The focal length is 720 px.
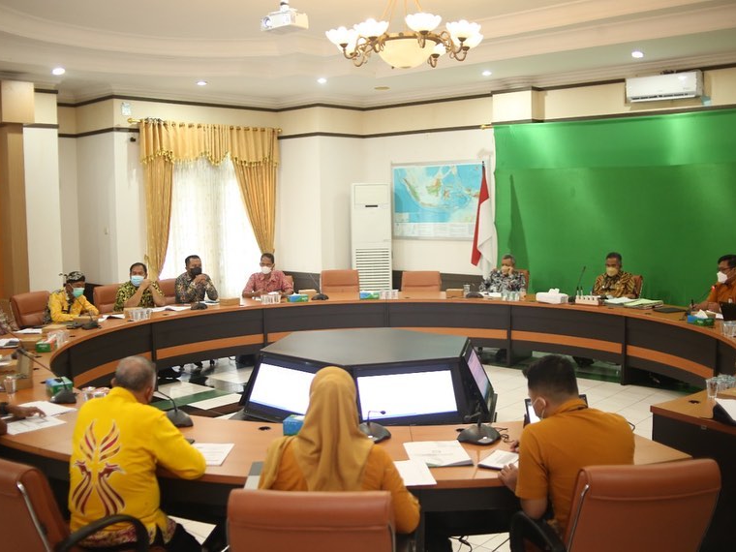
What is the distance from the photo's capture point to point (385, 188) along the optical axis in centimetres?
969

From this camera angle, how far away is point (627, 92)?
7.74 meters

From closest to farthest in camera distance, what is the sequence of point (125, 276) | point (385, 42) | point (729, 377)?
point (729, 377) < point (385, 42) < point (125, 276)

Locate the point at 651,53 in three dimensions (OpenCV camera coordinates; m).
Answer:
(2.81, -2.21, 7.16)

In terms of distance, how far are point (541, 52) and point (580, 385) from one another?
3.25 m

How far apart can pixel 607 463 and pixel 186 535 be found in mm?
1616

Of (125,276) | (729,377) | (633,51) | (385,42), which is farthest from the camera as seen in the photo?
(125,276)

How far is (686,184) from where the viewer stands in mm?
7367

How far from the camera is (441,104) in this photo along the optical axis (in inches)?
368

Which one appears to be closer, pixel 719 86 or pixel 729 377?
pixel 729 377

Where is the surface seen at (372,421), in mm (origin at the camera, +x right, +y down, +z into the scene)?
(21, 722, 3546)

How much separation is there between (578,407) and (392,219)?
7.59 m

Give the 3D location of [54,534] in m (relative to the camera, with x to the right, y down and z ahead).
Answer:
(-1.04, 0.86, 2.36)

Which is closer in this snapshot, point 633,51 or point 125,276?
point 633,51

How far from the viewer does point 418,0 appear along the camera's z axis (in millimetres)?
6368

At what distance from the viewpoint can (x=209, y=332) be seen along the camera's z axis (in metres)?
6.89

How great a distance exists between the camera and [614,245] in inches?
309

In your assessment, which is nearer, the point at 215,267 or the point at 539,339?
the point at 539,339

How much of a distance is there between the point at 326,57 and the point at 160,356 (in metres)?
3.70

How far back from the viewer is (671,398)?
6113mm

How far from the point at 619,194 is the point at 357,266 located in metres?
3.58

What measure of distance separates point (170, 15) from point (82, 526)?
17.8 ft

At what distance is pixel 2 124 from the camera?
753cm
